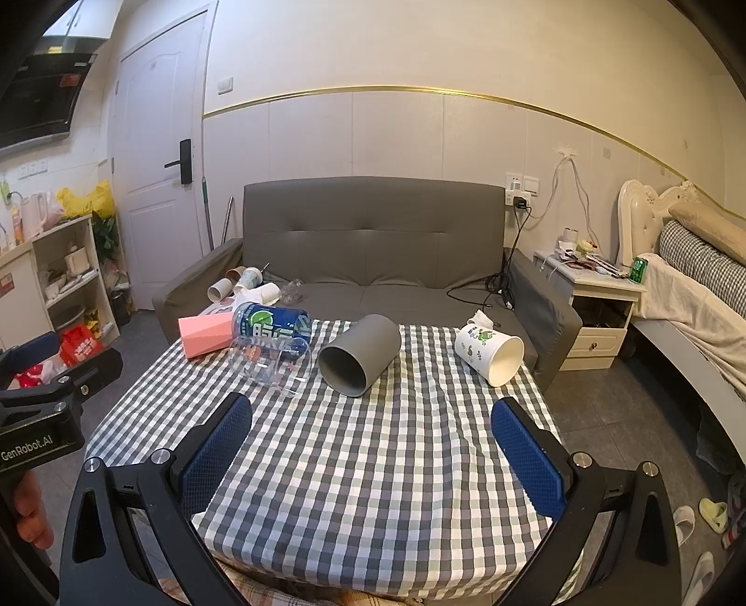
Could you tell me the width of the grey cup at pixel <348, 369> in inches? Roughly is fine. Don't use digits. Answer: three inches
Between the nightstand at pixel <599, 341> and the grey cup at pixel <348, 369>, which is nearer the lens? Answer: the grey cup
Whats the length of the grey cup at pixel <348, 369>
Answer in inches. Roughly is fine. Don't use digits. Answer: five inches
